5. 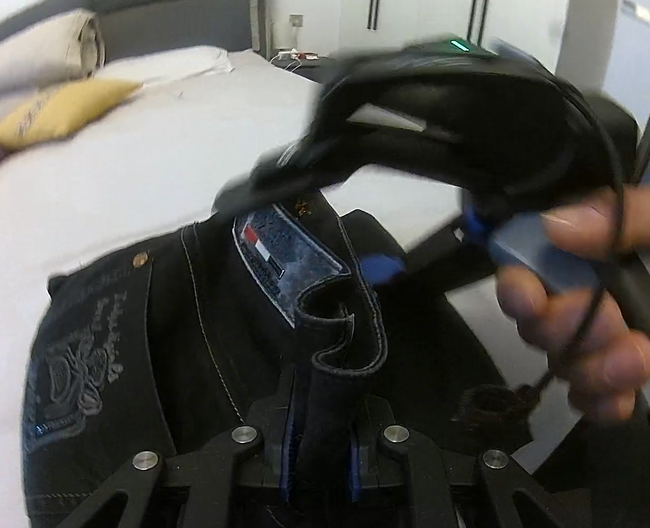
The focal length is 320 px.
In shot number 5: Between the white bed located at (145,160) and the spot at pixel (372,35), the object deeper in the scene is the spot at pixel (372,35).
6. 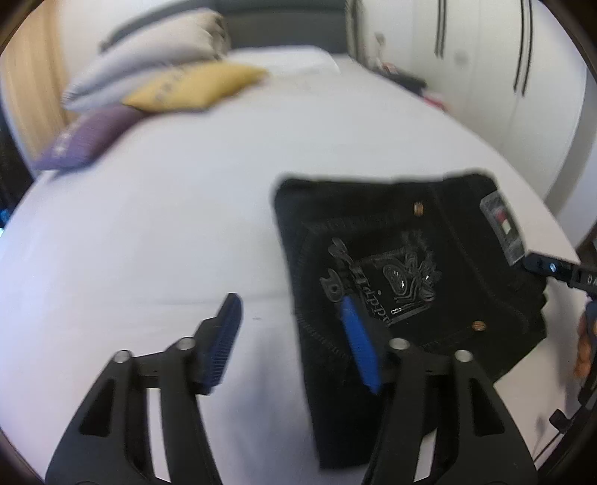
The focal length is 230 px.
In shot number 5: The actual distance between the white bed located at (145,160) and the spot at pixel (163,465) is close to 373 millimeters.
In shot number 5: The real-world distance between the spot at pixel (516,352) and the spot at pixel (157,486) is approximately 181 millimeters.
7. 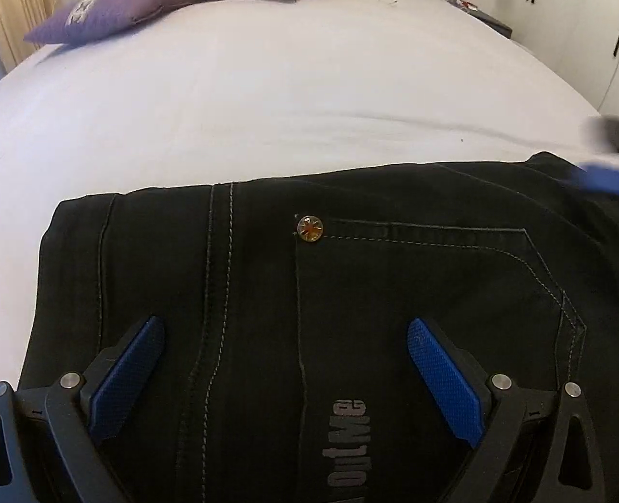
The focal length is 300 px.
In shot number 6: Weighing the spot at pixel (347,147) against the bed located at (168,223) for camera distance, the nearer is the bed located at (168,223).
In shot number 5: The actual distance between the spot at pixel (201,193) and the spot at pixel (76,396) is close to 196 millimeters.
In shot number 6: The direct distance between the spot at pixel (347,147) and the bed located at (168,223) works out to 286 millimeters.
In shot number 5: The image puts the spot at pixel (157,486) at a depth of 58 millimeters.
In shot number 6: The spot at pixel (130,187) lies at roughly 312 millimeters from the camera.
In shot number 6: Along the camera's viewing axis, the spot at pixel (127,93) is 696 millimeters out.
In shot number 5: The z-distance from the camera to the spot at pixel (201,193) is 269 millimeters.
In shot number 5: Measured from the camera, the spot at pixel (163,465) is 65 millimeters away.
